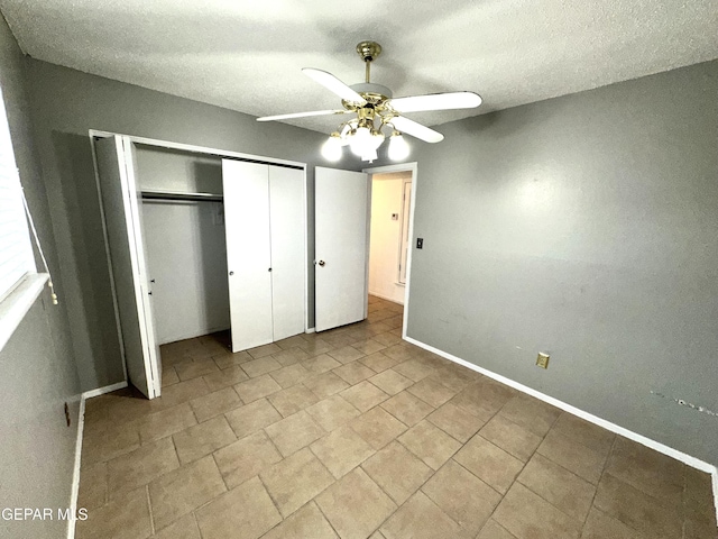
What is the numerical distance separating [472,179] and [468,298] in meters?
1.10

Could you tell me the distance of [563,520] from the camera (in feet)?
4.52

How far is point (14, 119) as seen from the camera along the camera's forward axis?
1317 millimetres

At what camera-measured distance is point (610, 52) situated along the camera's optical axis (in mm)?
1478

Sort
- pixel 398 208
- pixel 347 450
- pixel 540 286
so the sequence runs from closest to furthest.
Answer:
pixel 347 450
pixel 540 286
pixel 398 208

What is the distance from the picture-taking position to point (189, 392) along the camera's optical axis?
7.24ft

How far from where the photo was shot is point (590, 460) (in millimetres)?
1725

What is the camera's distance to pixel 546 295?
219 centimetres

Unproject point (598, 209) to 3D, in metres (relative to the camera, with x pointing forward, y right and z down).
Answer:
(1.90, 1.64, -0.41)

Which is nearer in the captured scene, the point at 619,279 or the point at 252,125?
the point at 619,279

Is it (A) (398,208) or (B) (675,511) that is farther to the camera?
(A) (398,208)

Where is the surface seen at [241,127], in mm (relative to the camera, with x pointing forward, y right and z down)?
(2590, -1092, -1322)

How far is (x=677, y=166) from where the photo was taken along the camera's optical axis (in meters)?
1.63

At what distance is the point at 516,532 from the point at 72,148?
11.4 feet

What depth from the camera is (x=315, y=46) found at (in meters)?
1.53

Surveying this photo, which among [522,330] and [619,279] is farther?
[522,330]

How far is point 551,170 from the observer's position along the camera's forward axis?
2.08 m

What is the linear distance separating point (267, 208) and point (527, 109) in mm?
2401

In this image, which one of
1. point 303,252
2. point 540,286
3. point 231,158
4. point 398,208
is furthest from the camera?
point 398,208

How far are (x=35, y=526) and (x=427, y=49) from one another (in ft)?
8.30

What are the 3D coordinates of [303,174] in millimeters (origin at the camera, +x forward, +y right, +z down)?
(3004, -600, -1025)

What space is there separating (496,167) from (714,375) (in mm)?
1885

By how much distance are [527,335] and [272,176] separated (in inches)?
108
